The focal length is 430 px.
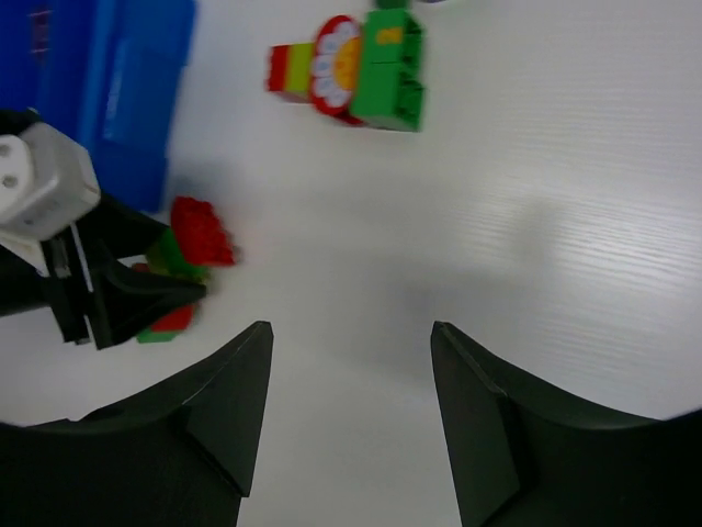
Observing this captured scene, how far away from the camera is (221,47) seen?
35.7 cm

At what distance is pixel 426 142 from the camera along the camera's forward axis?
0.991ft

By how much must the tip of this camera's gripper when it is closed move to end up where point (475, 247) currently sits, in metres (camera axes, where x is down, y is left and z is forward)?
(-0.036, -0.082, 0.146)

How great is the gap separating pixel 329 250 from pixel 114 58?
0.207 meters

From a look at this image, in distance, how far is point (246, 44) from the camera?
1.143 feet

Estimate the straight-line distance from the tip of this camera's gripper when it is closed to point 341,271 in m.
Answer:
0.185

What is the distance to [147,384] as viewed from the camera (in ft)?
1.366

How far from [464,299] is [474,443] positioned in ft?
0.682

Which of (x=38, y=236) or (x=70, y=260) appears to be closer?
(x=38, y=236)

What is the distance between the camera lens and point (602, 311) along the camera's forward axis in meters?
0.269

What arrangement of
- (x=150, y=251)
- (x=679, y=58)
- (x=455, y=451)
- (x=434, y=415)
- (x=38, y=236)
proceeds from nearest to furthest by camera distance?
1. (x=455, y=451)
2. (x=38, y=236)
3. (x=679, y=58)
4. (x=434, y=415)
5. (x=150, y=251)

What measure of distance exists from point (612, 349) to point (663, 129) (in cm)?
13.6

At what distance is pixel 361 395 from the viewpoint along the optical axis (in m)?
0.334

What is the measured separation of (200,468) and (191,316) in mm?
317

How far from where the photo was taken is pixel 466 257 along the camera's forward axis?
0.297 meters

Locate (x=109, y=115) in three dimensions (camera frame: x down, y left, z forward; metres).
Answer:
(-0.113, 0.185, 0.315)

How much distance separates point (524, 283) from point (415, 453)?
0.150 meters

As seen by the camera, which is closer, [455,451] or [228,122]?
[455,451]

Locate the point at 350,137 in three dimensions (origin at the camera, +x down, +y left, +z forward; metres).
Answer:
(-0.098, 0.006, 0.322)

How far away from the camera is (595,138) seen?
0.264 meters

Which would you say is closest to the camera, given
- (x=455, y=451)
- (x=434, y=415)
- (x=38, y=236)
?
(x=455, y=451)

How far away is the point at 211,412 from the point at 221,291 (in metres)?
0.303

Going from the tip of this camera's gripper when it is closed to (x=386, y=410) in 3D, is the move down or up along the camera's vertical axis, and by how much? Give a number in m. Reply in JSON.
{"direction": "down", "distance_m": 0.085}

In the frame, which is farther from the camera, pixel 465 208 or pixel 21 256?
pixel 465 208

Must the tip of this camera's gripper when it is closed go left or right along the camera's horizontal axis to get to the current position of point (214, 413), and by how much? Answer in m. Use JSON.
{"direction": "left", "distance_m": 0.027}

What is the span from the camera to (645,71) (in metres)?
0.252

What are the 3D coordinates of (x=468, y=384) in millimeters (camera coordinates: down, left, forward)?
(28, -26, 103)
